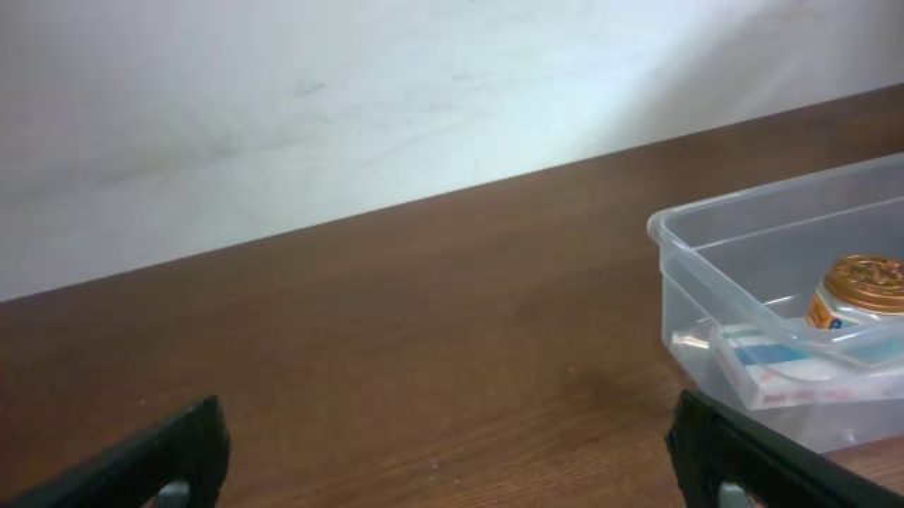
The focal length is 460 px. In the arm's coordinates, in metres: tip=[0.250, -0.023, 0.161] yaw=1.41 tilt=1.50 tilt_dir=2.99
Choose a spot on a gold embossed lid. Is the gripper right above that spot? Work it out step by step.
Gold embossed lid: pixel (865, 280)
Where the gripper would land: below the image
Offset right in the image ≈ 0.207 m
Offset up in the image ≈ 0.136 m
Image right, in the arm's axes = (cos(yaw), sin(yaw)) = (cos(1.41), sin(1.41)) = (0.160, 0.987)
Image up, in the arm's axes = (-sin(yaw), cos(yaw)) = (-0.987, 0.160)
Move = offset right * image right + offset up * image up = 0.207 * (0.160, 0.987) + 0.136 * (-0.987, 0.160) = (-0.101, 0.226) m
Target = tip + move = (0.250, -0.023) + (-0.101, 0.226) = (0.149, 0.203) m
Length of the move = sqrt((-0.101)^2 + 0.226^2) = 0.248 m
Lined up (within 0.02 m)? 0.248 >= 0.02, so no
